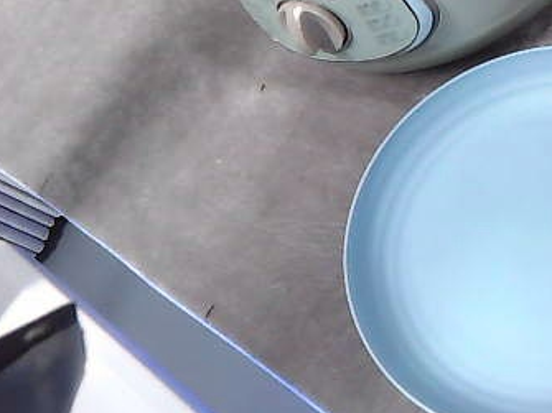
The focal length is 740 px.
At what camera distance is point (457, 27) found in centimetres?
38.4

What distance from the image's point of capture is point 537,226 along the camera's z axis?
36.4 cm

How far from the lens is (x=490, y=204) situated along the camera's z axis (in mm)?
383

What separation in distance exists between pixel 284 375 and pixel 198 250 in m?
0.11

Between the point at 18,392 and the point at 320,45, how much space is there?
12.31 inches

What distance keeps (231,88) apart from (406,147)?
17.3 centimetres

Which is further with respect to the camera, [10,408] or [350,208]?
[350,208]

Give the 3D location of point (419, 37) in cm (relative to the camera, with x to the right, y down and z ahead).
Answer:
(7.5, -8.9, 38.1)

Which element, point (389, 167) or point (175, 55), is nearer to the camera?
point (389, 167)

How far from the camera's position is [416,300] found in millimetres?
387

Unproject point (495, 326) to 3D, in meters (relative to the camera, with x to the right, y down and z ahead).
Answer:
(0.107, 0.059, 0.357)

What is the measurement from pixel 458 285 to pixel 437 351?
0.116 feet

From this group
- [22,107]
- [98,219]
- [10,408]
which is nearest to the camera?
[10,408]

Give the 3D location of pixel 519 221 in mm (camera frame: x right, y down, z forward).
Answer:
(124, 8, 370)

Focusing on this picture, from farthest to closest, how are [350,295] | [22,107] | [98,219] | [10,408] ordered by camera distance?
[22,107] → [98,219] → [350,295] → [10,408]

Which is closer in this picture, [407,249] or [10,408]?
[10,408]

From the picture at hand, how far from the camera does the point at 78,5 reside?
700 mm

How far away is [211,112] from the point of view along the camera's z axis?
542 millimetres

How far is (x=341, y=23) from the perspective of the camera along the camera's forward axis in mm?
382

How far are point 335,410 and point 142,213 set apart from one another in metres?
0.22

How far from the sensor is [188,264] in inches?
19.55

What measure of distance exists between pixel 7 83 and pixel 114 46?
0.13 meters

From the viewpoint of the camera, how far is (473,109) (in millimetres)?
401
